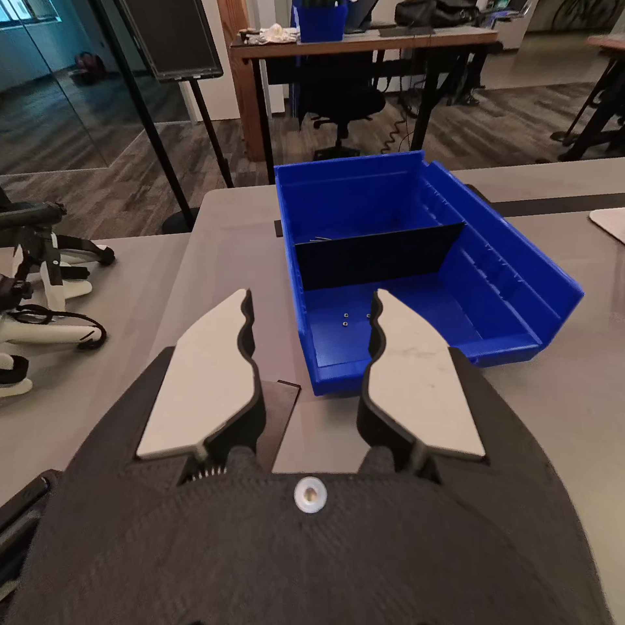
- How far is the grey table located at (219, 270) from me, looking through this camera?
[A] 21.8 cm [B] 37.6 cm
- B
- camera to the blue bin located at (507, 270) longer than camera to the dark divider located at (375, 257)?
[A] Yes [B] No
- B
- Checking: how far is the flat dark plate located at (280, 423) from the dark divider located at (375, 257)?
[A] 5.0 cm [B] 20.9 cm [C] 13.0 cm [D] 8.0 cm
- B
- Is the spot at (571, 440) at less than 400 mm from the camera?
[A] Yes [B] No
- A
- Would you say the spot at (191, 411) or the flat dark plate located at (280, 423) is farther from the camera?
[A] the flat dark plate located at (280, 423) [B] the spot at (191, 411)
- A
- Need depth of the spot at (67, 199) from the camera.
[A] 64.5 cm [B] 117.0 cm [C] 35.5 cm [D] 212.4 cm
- D
